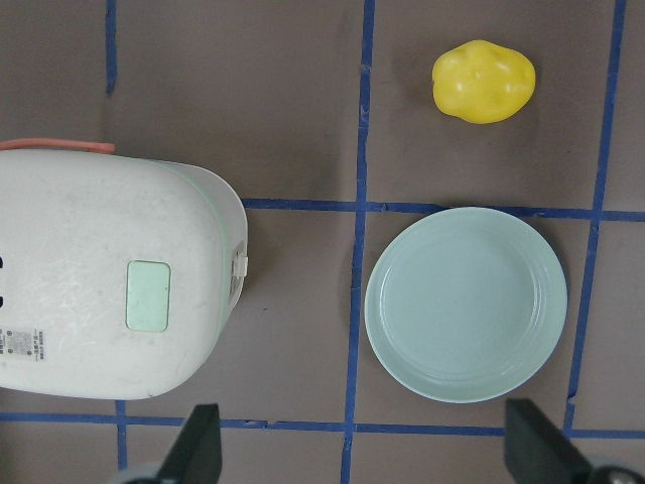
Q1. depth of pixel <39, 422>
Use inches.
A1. 19.9 in.

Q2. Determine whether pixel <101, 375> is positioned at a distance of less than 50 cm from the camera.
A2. Yes.

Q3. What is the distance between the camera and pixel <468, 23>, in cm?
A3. 44.2 cm.

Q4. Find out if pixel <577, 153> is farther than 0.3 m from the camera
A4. Yes.

